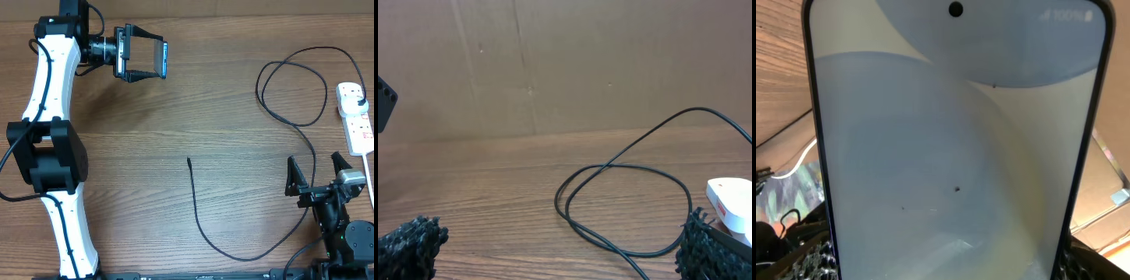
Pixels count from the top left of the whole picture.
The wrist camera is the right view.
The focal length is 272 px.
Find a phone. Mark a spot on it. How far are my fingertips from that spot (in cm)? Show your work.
Where the fingertips would meet: at (948, 245), depth: about 9.5 cm
Phone: at (954, 166), depth: about 7.6 cm
Ahead = object depth - fingertip depth = 7.6 - 9.5 = -1.9 cm
Right of the fingertips: about 0.2 cm
Down from the fingertips: about -2.9 cm
Distance = sqrt(ahead^2 + right^2 + down^2) = sqrt((-1.9)^2 + 0.2^2 + (-2.9)^2) = 3.5 cm
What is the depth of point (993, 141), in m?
0.074
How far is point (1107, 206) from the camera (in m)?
0.973
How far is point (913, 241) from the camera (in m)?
0.085
